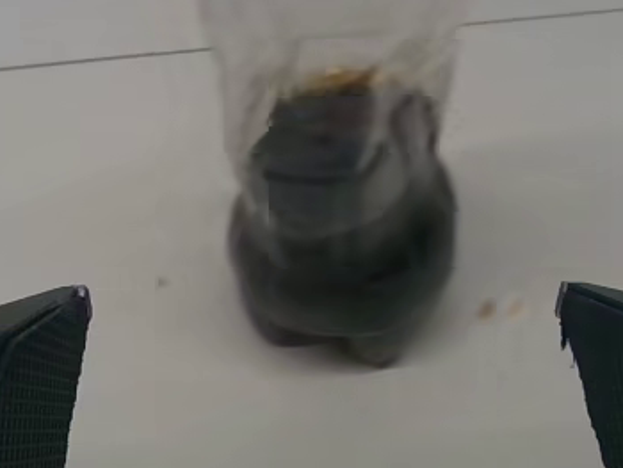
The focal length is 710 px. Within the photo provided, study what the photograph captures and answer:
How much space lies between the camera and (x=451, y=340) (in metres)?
0.184

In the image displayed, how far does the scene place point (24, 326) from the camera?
0.256 feet

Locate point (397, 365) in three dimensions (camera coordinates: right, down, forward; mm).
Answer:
(21, 34, 178)

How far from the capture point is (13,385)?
7.1cm

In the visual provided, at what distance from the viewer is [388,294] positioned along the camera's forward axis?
166 mm

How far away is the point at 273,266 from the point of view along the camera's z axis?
16.5cm

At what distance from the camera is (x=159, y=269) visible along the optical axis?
0.659ft

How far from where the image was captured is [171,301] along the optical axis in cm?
19.2

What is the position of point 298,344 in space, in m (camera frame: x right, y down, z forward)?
(-0.004, 0.029, 0.183)

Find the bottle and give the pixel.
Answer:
(340, 166)

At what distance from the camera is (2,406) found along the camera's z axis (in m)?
0.068
